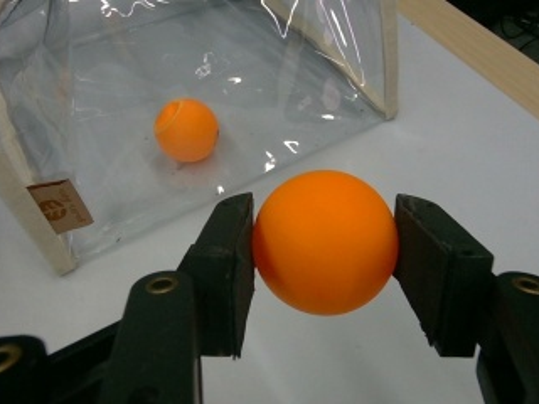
**Need the farther of the brown label at [54, 196] and the orange ping-pong ball at [325, 239] from the camera.**
The brown label.

